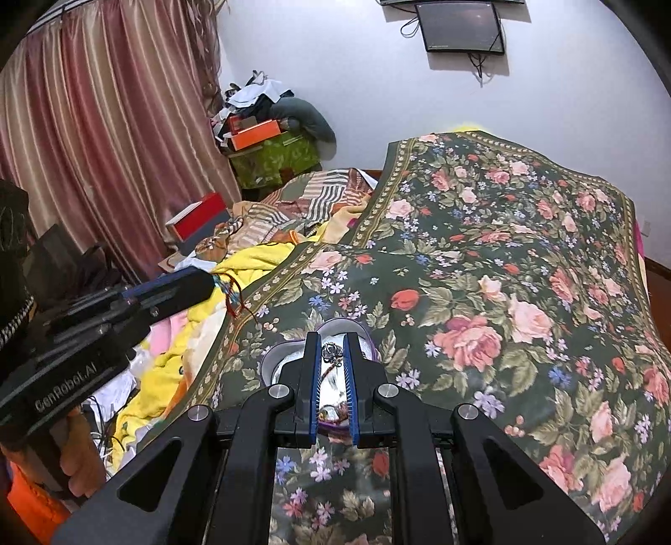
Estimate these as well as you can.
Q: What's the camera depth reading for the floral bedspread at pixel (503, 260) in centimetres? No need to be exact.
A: 29 cm
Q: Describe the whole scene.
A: A black gripper reaches over a dark green floral cloth, with a small purple-rimmed container of trinkets between its fingers. Clothes and fabrics are piled to the left, near a striped curtain. A pale wall with a dark, flat rectangular device mounted on it is in the background.
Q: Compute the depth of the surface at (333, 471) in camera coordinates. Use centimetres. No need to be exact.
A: 16 cm
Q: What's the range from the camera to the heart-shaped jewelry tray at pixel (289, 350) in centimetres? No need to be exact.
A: 23 cm
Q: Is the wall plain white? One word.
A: Yes
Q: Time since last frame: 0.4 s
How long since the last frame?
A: It has been 0.4 s since the last frame.
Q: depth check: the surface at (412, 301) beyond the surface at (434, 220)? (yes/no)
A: no
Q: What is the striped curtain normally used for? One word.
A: Covering
